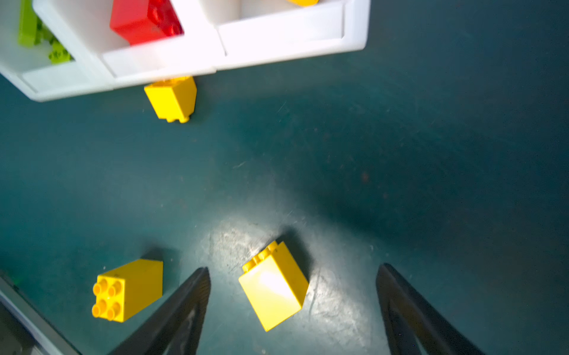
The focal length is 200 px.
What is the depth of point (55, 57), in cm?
22.5
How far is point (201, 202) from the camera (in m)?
0.195
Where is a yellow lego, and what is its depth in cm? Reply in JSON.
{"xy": [273, 281], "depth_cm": 14.2}
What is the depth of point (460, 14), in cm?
14.9
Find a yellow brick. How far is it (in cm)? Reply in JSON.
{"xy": [170, 94], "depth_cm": 18.0}
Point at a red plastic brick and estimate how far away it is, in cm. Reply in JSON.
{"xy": [143, 20], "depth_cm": 15.8}
